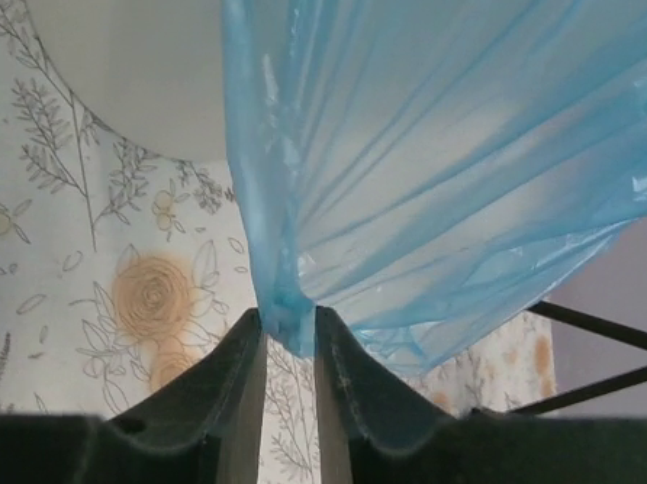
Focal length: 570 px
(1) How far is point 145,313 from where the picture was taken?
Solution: 0.265 metres
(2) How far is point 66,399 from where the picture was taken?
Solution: 0.234 metres
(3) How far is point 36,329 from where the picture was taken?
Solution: 0.228 metres
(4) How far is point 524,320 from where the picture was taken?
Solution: 0.566 metres
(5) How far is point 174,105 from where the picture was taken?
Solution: 0.284 metres
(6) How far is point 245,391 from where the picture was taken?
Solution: 0.093 metres
